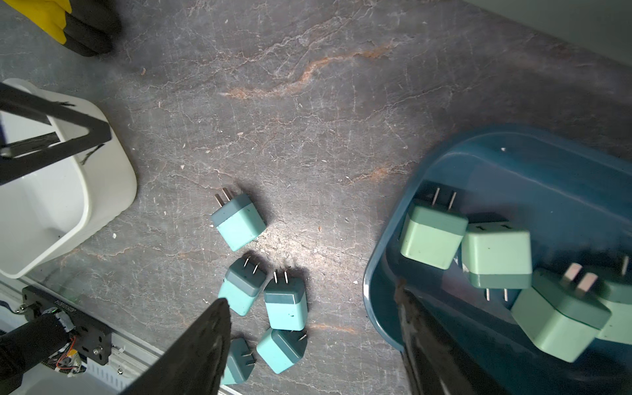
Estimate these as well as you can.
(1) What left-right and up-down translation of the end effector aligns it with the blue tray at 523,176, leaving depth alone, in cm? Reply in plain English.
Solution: The alignment correction needed for the blue tray at 523,176 in the gripper's frame is 17.6 centimetres right and 1.8 centimetres up.
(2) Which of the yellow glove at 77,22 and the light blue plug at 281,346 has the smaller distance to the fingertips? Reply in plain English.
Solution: Considering the yellow glove at 77,22 and the light blue plug at 281,346, the one nearest the gripper tips turns out to be the light blue plug.
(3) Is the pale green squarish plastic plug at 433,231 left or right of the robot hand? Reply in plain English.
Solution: From the hand's current position, the pale green squarish plastic plug at 433,231 is to the right.
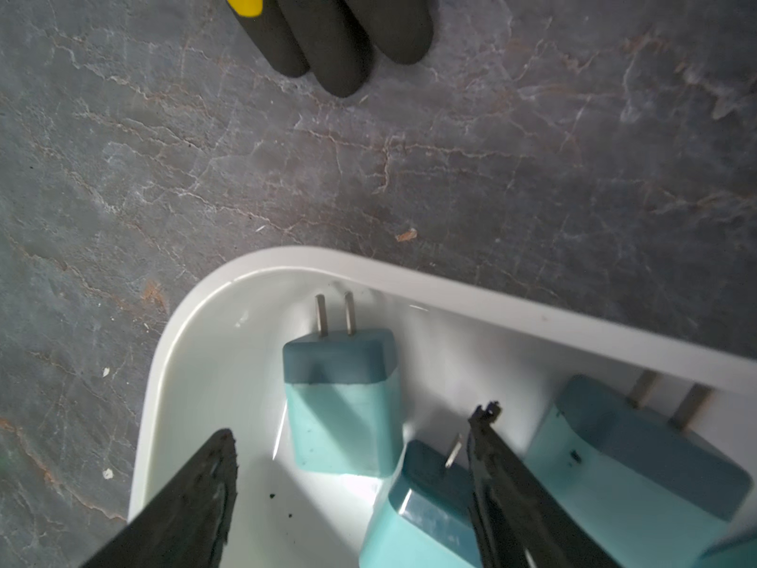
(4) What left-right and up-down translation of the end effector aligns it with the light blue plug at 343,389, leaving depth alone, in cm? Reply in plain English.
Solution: The alignment correction needed for the light blue plug at 343,389 in the gripper's frame is 0.3 centimetres left and 0.3 centimetres up.
